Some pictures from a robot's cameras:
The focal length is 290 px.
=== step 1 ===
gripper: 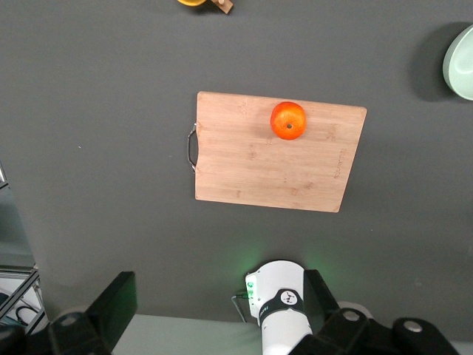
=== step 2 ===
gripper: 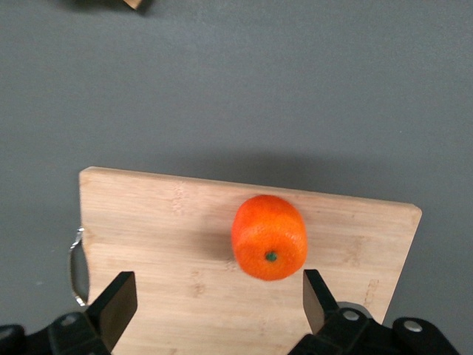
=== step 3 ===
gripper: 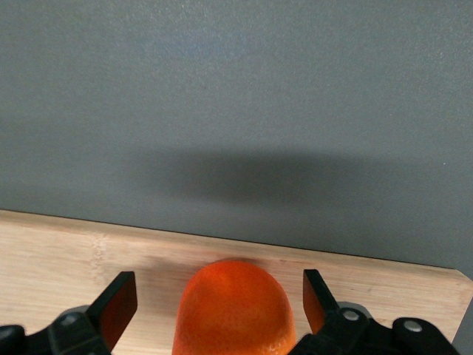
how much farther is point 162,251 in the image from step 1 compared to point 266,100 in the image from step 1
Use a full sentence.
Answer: Compared with point 266,100 in the image from step 1, point 162,251 in the image from step 1 is farther from the lens by 18.8 cm.
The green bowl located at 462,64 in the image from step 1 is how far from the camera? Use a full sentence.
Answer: The green bowl located at 462,64 in the image from step 1 appears at a camera distance of 51.8 cm.
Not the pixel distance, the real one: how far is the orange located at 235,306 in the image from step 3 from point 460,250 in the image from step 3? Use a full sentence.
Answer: The distance from the orange located at 235,306 in the image from step 3 to point 460,250 in the image from step 3 is 16.2 cm.
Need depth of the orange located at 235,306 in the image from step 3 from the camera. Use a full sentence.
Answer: The z-distance from the camera to the orange located at 235,306 in the image from step 3 is 13.3 cm.
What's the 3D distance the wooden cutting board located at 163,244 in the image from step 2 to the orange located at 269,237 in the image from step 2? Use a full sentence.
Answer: The direct distance between the wooden cutting board located at 163,244 in the image from step 2 and the orange located at 269,237 in the image from step 2 works out to 12.0 cm.
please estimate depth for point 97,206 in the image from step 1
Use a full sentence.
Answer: From the look of it, point 97,206 in the image from step 1 is 68.9 cm from the camera.
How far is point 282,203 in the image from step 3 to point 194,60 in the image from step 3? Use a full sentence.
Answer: Between point 282,203 in the image from step 3 and point 194,60 in the image from step 3, the distance is 9.8 cm.
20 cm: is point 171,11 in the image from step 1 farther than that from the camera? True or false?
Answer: true
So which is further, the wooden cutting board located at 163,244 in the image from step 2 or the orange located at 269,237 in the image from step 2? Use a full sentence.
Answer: In terms of distance to the camera, between the wooden cutting board located at 163,244 in the image from step 2 and the orange located at 269,237 in the image from step 2 the larger belongs to the wooden cutting board.
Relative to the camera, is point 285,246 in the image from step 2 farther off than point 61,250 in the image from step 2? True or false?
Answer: false
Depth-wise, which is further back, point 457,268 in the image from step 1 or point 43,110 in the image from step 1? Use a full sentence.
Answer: Of the pair point 457,268 in the image from step 1 and point 43,110 in the image from step 1, the one farther out is point 457,268 in the image from step 1.
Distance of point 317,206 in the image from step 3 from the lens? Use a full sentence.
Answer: The estimated depth of point 317,206 in the image from step 3 from the camera is 18.1 cm.
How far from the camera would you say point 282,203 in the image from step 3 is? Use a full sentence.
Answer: The distance between the lens and point 282,203 in the image from step 3 is 18.0 cm.
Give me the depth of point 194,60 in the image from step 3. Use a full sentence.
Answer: The camera sees point 194,60 in the image from step 3 at a depth of 15.7 cm.
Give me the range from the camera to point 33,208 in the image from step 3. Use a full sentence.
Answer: From the lens, point 33,208 in the image from step 3 is about 17.9 cm away.
